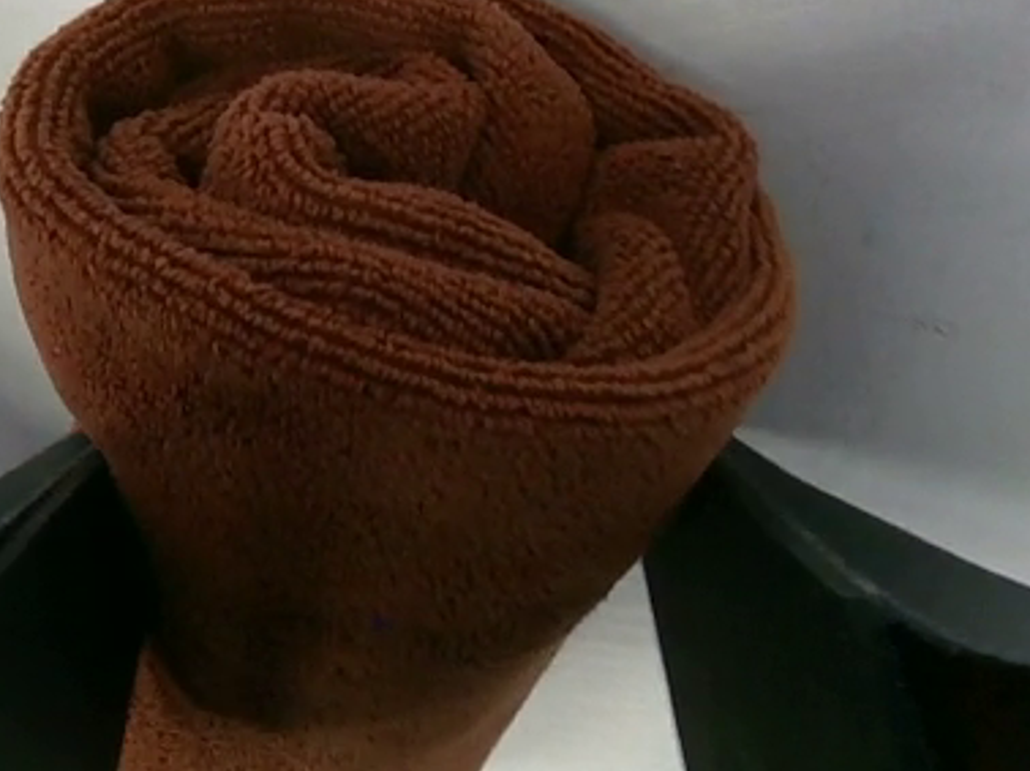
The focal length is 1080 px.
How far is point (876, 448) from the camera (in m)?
0.143
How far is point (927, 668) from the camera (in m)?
0.065
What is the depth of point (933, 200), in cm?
12.4
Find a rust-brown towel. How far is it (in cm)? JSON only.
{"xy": [407, 290], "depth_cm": 9.7}
